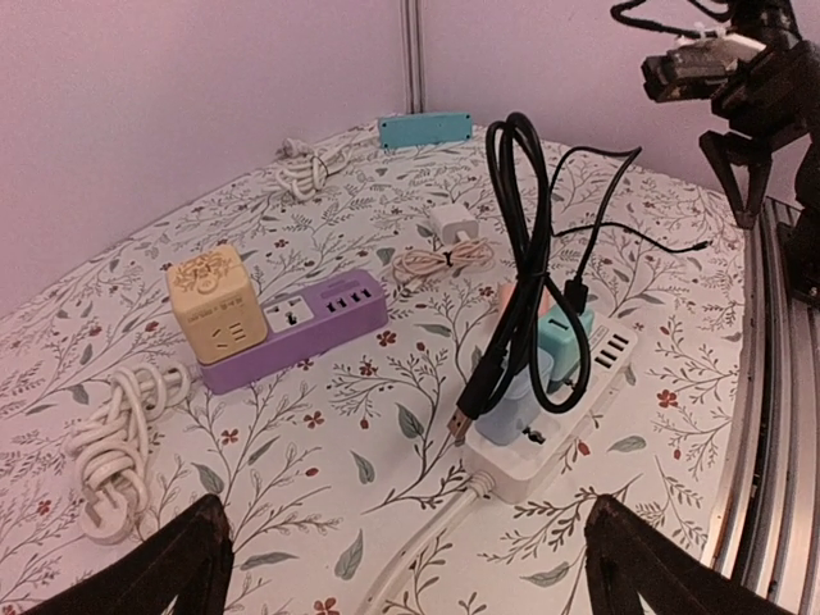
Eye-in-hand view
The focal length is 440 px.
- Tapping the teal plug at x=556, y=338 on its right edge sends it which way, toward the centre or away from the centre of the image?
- Toward the centre
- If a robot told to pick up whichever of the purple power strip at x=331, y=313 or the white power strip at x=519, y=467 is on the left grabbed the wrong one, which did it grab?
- The white power strip
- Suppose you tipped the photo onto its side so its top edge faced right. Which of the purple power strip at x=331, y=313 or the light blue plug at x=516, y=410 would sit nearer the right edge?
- The purple power strip
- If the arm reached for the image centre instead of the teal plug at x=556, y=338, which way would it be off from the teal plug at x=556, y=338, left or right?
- Left
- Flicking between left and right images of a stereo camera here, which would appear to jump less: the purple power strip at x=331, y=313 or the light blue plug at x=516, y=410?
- The purple power strip
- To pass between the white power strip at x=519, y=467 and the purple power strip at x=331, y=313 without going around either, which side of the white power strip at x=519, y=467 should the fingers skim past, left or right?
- Left
